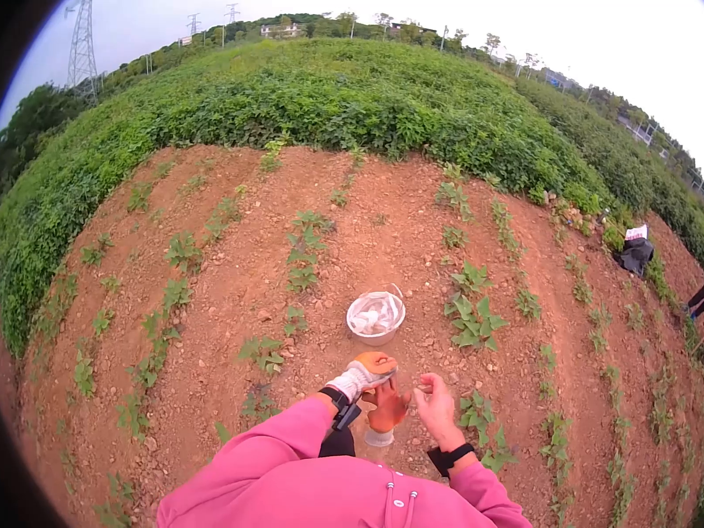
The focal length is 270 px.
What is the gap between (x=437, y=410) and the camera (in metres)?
0.443

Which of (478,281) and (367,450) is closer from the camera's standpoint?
(367,450)

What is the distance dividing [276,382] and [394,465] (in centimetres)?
66.9

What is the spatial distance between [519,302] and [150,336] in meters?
2.184

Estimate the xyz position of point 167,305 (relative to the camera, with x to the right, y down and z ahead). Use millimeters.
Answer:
(-1116, 247, 1330)

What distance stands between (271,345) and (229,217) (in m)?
1.067

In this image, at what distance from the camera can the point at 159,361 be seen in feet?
3.588

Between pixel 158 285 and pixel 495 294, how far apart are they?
7.664 feet

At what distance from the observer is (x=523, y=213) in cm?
253.6

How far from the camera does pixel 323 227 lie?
1836mm

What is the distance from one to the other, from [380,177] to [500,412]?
2204mm

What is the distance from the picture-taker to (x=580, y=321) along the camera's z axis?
1.560 m

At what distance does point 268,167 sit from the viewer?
7.379ft

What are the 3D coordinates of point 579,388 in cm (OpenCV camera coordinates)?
(149.1, 86.0, 117.7)

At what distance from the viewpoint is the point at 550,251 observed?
1995mm

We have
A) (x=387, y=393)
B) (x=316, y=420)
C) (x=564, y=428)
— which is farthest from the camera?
(x=564, y=428)

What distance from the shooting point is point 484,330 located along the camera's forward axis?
1.287 meters

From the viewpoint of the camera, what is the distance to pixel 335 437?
2.225ft

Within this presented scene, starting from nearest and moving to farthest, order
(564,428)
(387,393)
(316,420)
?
(316,420), (387,393), (564,428)

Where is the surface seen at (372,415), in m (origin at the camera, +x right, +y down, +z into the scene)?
(0.039, 0.344, 0.545)

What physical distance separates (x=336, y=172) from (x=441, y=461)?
235.2 centimetres

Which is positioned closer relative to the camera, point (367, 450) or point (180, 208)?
point (367, 450)

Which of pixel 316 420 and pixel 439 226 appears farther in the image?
pixel 439 226
